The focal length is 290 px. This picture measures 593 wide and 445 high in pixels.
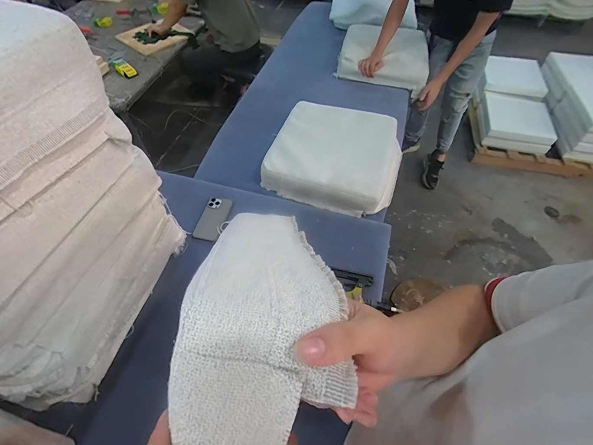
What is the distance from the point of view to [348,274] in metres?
0.81

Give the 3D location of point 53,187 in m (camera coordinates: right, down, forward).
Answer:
(-0.362, -0.052, 0.433)

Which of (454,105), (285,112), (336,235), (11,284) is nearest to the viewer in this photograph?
(11,284)

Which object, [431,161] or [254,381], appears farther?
[431,161]

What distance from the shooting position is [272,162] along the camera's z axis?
1061 mm

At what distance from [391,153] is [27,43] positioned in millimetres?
1053

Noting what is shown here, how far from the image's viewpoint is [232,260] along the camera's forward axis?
0.869 ft

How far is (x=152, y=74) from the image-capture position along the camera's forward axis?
6.839 feet

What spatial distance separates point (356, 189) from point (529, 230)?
1727 mm

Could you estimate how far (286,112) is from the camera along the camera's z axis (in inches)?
58.28

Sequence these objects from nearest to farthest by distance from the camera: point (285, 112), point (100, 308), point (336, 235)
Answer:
1. point (100, 308)
2. point (336, 235)
3. point (285, 112)

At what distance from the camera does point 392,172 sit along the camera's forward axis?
112.4 cm

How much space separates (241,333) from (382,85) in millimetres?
1634

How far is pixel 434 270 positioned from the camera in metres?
1.81

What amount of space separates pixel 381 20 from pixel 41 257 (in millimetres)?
2002

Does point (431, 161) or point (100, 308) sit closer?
point (100, 308)

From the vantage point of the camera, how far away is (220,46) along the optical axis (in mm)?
2350

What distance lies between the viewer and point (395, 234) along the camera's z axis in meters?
1.92

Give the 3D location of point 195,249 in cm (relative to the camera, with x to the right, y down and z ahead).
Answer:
(-31.3, 8.4, 90.1)

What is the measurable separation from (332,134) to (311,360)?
1.05m

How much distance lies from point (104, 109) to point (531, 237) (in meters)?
2.48

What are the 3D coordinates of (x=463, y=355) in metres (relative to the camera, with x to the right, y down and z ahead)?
(0.193, 0.153, 0.336)

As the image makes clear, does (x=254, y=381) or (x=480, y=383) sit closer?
(x=254, y=381)
